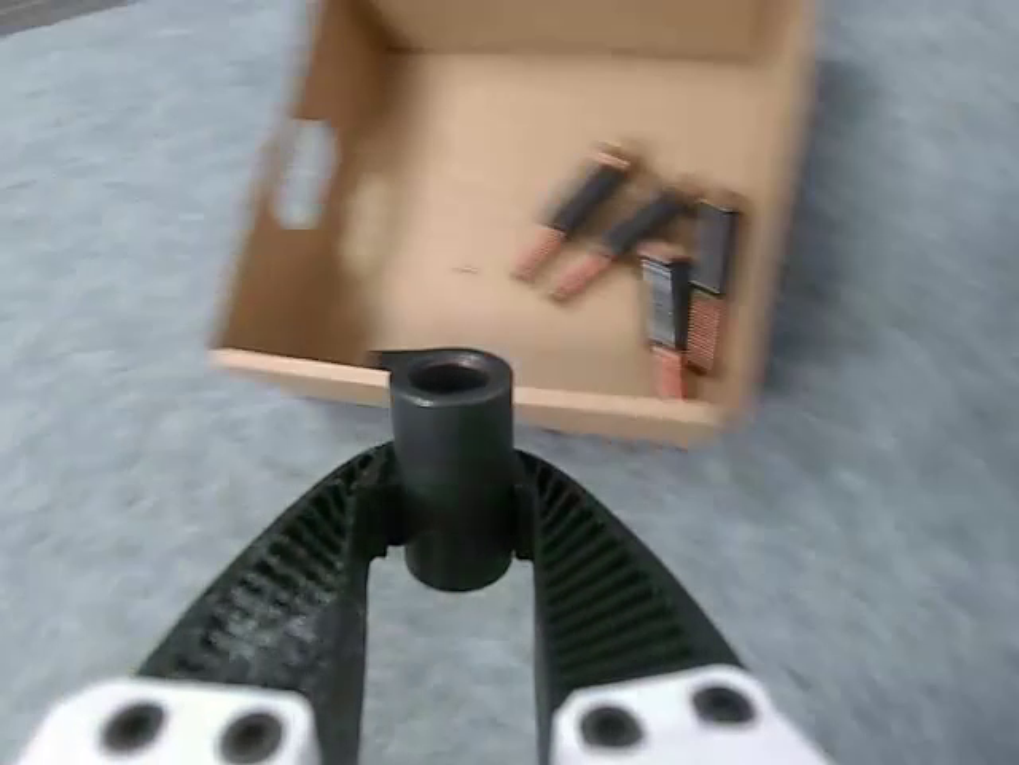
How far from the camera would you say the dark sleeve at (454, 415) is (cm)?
11.2 cm
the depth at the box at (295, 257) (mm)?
329 mm
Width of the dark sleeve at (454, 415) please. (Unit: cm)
2.0 cm
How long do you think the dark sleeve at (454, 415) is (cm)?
4.3 cm
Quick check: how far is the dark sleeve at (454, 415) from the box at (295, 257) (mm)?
240 mm
